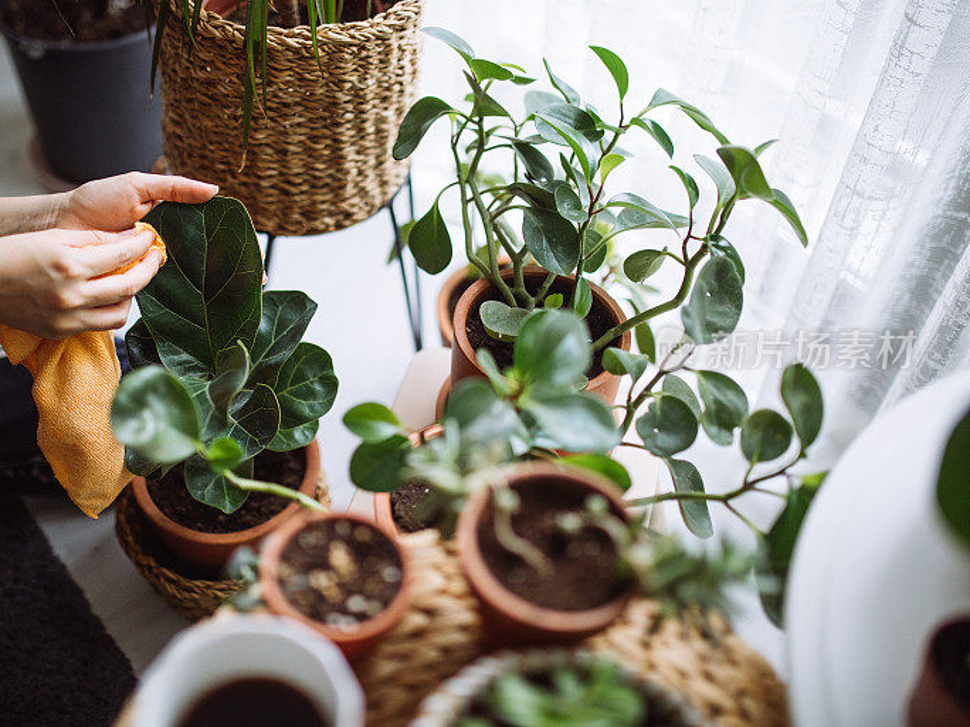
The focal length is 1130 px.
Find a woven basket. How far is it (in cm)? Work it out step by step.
Position in the image: (160, 561)
Endpoints: (121, 544), (240, 584)
Span in the image = sqrt((240 - 121)^2 + (584 - 544)^2) = 126 px
True span ≈ 11.0 cm
Distance = focal length * true span / span in the image = 1130 * 11.0 / 126 = 98.7 cm
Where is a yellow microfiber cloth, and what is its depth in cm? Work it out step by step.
Position in the image: (75, 406)
Endpoints: (87, 513), (135, 224)
Span in the image = sqrt((135 - 87)^2 + (513 - 224)^2) = 293 px
True span ≈ 22.2 cm
Distance = focal length * true span / span in the image = 1130 * 22.2 / 293 = 85.6 cm
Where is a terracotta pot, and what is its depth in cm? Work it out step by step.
Position in the image: (221, 543)
Endpoints: (163, 542), (315, 493)
Span in the image = sqrt((315 - 163)^2 + (542 - 493)^2) = 160 px
True span ≈ 13.2 cm
Distance = focal length * true span / span in the image = 1130 * 13.2 / 160 = 93.2 cm
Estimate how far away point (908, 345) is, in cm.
106.3
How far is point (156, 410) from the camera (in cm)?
62.6
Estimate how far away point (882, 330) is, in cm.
107.8
